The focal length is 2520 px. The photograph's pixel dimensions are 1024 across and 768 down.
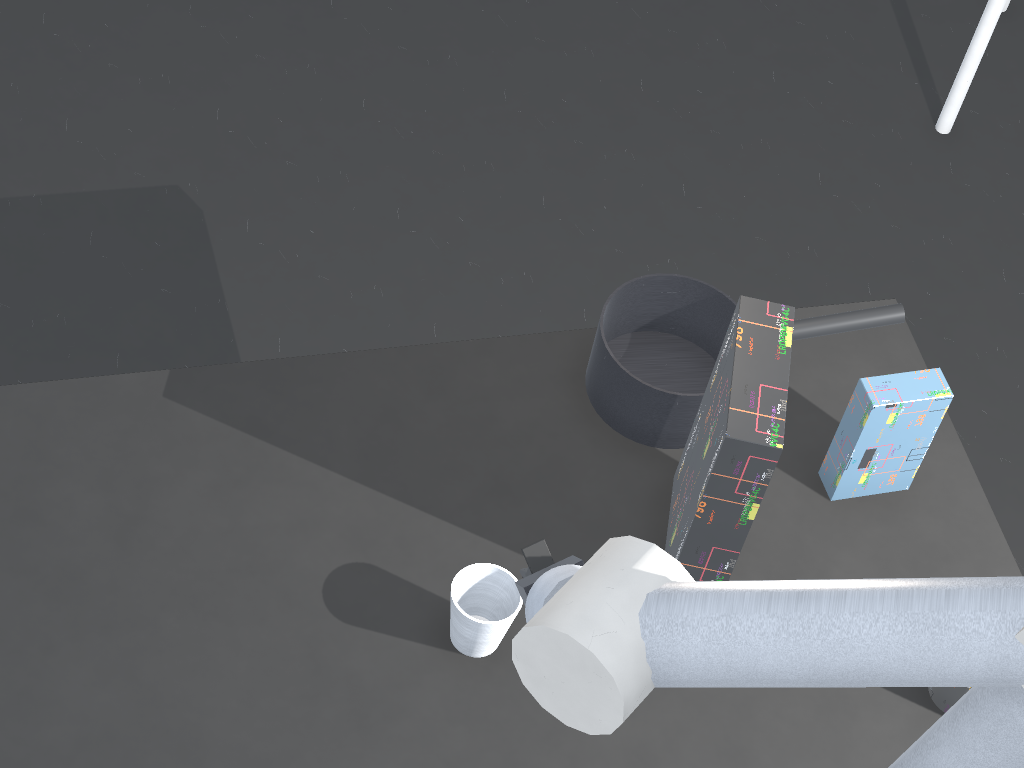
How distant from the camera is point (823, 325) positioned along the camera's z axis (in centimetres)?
270.9

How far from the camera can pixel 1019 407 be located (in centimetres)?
412.2

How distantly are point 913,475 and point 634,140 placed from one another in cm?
175.1

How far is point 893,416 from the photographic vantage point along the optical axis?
259.8cm

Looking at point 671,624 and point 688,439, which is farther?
point 688,439

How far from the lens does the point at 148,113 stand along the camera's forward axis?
420.5 cm

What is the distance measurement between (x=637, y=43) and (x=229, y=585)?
2235 millimetres

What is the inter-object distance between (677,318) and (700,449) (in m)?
0.312

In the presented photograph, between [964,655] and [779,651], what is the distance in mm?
128

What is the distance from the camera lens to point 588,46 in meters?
4.492

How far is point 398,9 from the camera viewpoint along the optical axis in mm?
4469

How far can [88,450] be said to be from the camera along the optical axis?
8.439 feet

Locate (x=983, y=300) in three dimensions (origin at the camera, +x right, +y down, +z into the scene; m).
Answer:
(0.797, -0.141, 4.262)

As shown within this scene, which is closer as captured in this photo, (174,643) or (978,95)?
(174,643)

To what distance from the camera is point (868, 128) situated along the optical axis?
4482mm

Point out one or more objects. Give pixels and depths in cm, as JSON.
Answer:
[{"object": "box", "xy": [885, 433], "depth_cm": 262.0}]

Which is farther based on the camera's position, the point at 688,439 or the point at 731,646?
the point at 688,439

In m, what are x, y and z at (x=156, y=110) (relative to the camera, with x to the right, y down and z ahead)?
(-0.594, -0.457, 4.212)
